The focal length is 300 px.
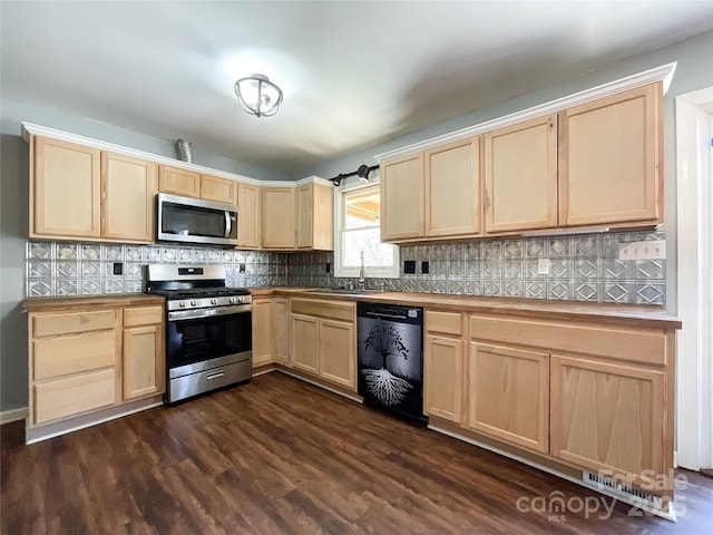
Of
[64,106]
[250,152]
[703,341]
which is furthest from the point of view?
[250,152]

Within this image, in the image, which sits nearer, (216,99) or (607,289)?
(607,289)

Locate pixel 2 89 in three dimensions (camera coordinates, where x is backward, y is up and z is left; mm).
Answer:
(-2324, 1358, 2704)

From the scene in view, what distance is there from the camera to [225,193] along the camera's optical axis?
3412mm

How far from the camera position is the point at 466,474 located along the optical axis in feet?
5.74

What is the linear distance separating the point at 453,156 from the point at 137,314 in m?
2.87

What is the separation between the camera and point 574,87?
2.20 m

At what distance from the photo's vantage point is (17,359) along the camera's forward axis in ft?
8.11

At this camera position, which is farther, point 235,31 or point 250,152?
point 250,152

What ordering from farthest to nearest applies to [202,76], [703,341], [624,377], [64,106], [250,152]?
1. [250,152]
2. [64,106]
3. [202,76]
4. [703,341]
5. [624,377]

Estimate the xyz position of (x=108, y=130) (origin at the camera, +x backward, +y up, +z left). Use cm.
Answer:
(-291, 131, 237)

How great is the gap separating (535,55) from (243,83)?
1.93 meters

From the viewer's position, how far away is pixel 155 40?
1826mm

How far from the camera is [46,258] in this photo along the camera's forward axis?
8.34ft

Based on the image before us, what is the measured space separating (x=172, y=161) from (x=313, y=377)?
2.56 meters

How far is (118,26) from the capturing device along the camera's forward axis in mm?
1726

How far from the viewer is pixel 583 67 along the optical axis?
2.09 metres

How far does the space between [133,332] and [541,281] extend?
3.24m

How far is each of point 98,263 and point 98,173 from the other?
0.82 meters

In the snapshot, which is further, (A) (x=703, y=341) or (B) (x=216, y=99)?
(B) (x=216, y=99)

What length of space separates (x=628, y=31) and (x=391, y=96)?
1.46 metres

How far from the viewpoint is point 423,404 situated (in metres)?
2.26

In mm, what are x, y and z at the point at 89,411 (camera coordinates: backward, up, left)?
(-2275, -1080, 1997)
